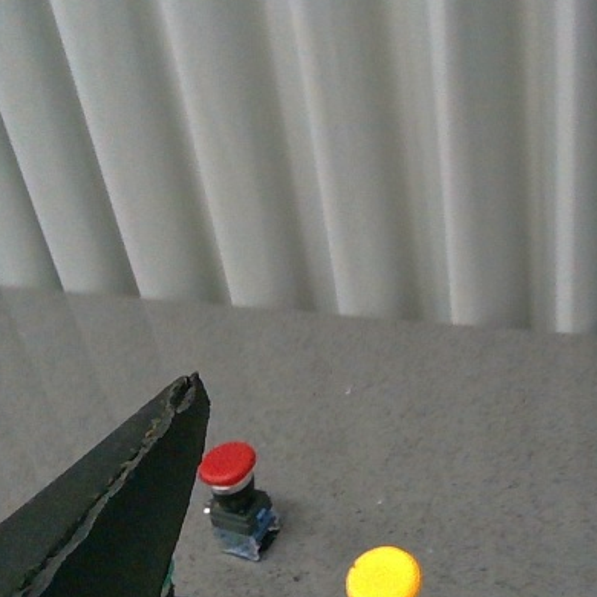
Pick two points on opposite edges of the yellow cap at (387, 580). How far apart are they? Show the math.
Actual span ≈ 3.8 cm
Endpoints: (346, 580), (420, 580)
Span in the image = 420 − 346 = 74 px
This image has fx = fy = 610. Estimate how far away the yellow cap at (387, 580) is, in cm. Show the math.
Depth = focal length × actual span ÷ span in the image = 610 × 3.8 ÷ 74 = 31.3 cm
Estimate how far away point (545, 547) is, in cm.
40.8
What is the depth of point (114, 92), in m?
0.716
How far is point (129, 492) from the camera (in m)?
0.075
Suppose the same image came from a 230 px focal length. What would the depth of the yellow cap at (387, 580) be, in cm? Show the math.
Depth = focal length × actual span ÷ span in the image = 230 × 3.8 ÷ 74 = 11.8 cm
